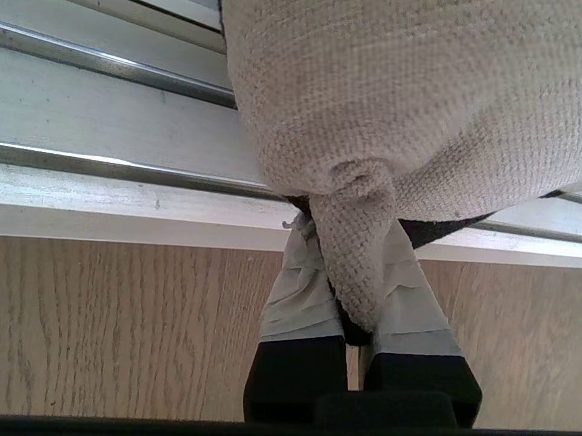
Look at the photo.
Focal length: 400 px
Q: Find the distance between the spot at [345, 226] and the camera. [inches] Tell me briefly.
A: The spot at [345, 226] is at a depth of 3.9 in.
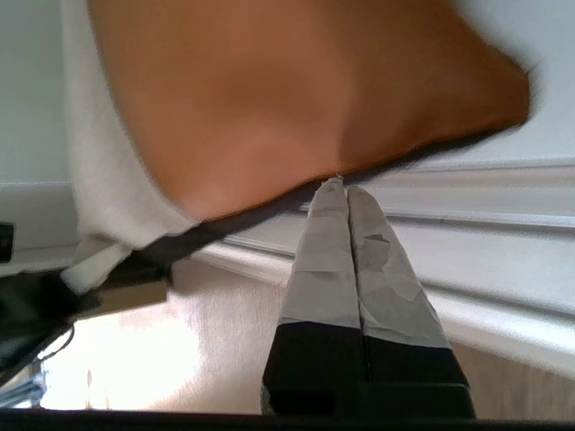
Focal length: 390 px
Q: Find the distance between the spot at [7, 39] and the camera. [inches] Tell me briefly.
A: The spot at [7, 39] is at a depth of 18.7 in.
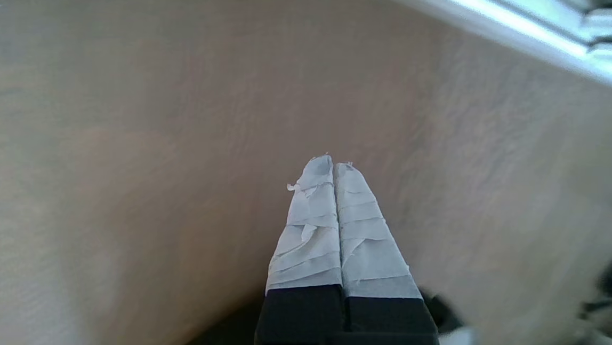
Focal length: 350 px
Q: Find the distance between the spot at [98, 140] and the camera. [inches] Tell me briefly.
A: The spot at [98, 140] is at a depth of 15.8 in.
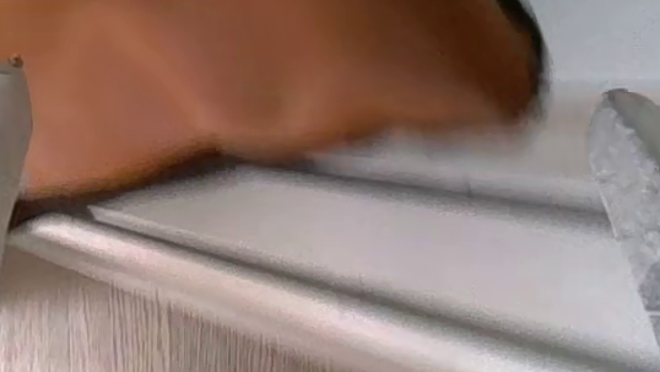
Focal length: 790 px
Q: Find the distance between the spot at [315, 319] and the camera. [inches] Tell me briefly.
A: The spot at [315, 319] is at a depth of 11.6 in.
